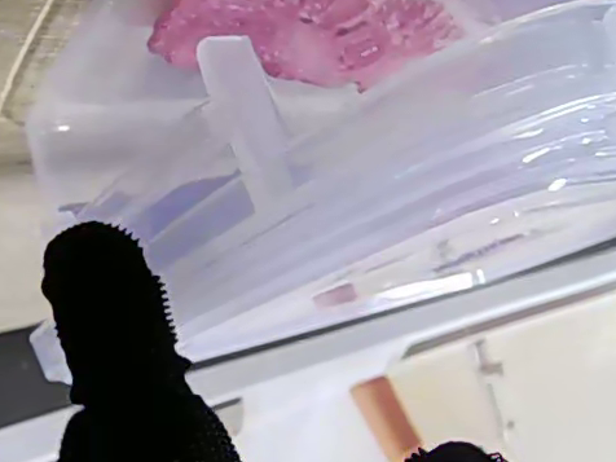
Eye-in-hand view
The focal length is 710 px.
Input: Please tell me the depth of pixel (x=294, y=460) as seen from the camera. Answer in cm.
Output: 57.8 centimeters.
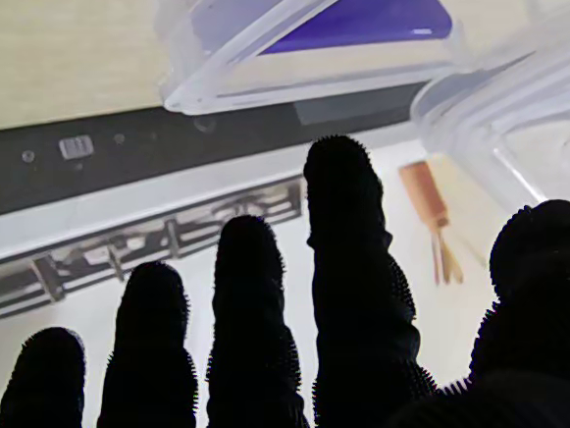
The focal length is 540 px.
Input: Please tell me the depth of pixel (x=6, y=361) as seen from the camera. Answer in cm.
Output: 39.2 centimeters.
